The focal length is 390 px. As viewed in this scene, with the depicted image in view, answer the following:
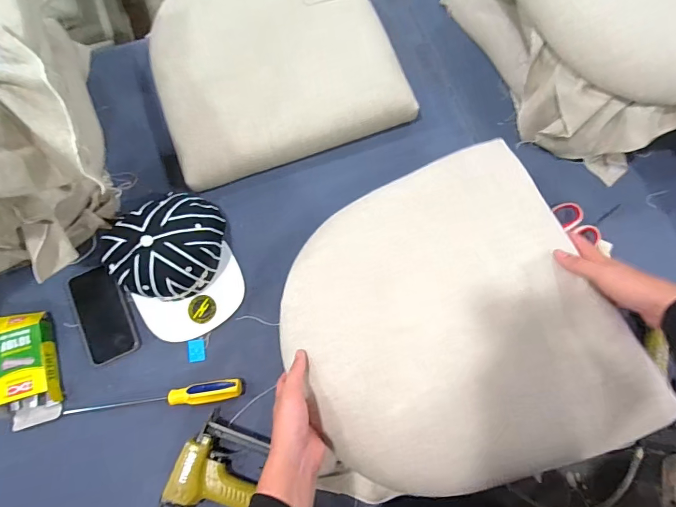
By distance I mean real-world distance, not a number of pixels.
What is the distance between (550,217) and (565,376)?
22.6 centimetres

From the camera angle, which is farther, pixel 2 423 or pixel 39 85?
pixel 2 423

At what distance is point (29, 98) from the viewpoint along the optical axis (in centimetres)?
44.9

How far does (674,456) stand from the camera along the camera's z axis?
1.254m

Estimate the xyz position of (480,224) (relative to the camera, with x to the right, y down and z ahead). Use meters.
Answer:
(0.215, -0.044, 0.579)

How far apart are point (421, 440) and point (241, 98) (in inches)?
24.03

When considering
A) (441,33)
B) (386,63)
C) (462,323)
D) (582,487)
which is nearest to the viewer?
(462,323)

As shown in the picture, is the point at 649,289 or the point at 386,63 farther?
the point at 386,63

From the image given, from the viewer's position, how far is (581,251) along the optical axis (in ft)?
1.790

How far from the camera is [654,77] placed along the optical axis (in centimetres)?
59.6

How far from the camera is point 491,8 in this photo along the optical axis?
0.754m

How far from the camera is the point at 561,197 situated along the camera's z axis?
0.761m

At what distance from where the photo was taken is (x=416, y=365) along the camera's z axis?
0.532 metres

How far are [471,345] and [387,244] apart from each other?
7.25 inches

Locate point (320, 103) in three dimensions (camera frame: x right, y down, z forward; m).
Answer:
(-0.033, -0.276, 0.707)

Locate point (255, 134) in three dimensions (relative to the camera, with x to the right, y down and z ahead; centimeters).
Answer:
(-14.6, -21.2, 68.5)

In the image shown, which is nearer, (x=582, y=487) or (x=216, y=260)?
(x=216, y=260)

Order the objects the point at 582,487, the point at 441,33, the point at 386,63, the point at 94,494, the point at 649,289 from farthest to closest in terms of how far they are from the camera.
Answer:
the point at 582,487
the point at 441,33
the point at 386,63
the point at 94,494
the point at 649,289

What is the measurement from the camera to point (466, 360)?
0.525 metres

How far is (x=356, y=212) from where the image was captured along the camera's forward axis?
2.003 ft

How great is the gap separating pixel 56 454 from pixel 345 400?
47.9cm

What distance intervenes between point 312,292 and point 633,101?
2.001ft

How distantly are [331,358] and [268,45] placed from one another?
0.563m
